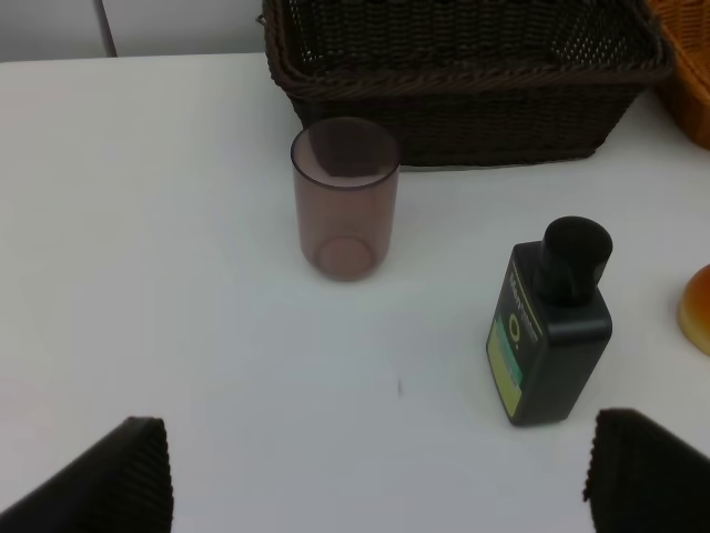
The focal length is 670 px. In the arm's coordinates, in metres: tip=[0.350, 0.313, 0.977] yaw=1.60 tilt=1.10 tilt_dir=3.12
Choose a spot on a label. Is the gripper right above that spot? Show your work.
Label: pixel (516, 332)
Going straight down, the gripper lands: below the picture
Offset right in the picture: about 0.103 m
Offset up in the picture: about 0.156 m
Picture right, in the arm's axes = (cos(yaw), sin(yaw)) = (cos(1.60), sin(1.60)) = (-0.029, 1.000)
Picture up, in the arm's axes = (-sin(yaw), cos(yaw)) = (-1.000, -0.029)
Move = offset right * picture right + offset up * picture up = 0.103 * (-0.029, 1.000) + 0.156 * (-1.000, -0.029) = (-0.159, 0.098) m
Goal = tip + move = (0.350, 0.313) + (-0.159, 0.098) = (0.191, 0.411) m
Length of the move = sqrt((-0.159)^2 + 0.098^2) = 0.187 m
Lined up (within 0.02 m)? 0.187 >= 0.02, so no
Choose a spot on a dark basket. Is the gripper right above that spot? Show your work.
Dark basket: pixel (474, 82)
Going straight down, the gripper lands: below the picture
Offset right in the picture: about 0.092 m
Offset up in the picture: about 0.338 m
Picture right, in the arm's axes = (cos(yaw), sin(yaw)) = (cos(1.60), sin(1.60)) = (-0.029, 1.000)
Picture up, in the arm's axes = (-sin(yaw), cos(yaw)) = (-1.000, -0.029)
Move = offset right * picture right + offset up * picture up = 0.092 * (-0.029, 1.000) + 0.338 * (-1.000, -0.029) = (-0.341, 0.082) m
Goal = tip + move = (0.350, 0.313) + (-0.341, 0.082) = (0.009, 0.395) m
Length of the move = sqrt((-0.341)^2 + 0.082^2) = 0.351 m
Lined up (within 0.02 m)? 0.351 >= 0.02, so no
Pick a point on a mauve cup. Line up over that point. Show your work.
Mauve cup: pixel (346, 158)
Going straight down, the gripper lands: below the picture
Offset right in the picture: about 0.007 m
Offset up in the picture: about 0.281 m
Picture right, in the arm's axes = (cos(yaw), sin(yaw)) = (cos(1.60), sin(1.60)) = (-0.029, 1.000)
Picture up, in the arm's axes = (-sin(yaw), cos(yaw)) = (-1.000, -0.029)
Move = offset right * picture right + offset up * picture up = 0.007 * (-0.029, 1.000) + 0.281 * (-1.000, -0.029) = (-0.281, -0.001) m
Goal = tip + move = (0.350, 0.313) + (-0.281, -0.001) = (0.069, 0.312) m
Length of the move = sqrt((-0.281)^2 + (-0.001)^2) = 0.281 m
Lined up before the move (within 0.02 m)? 0.281 >= 0.02, so no
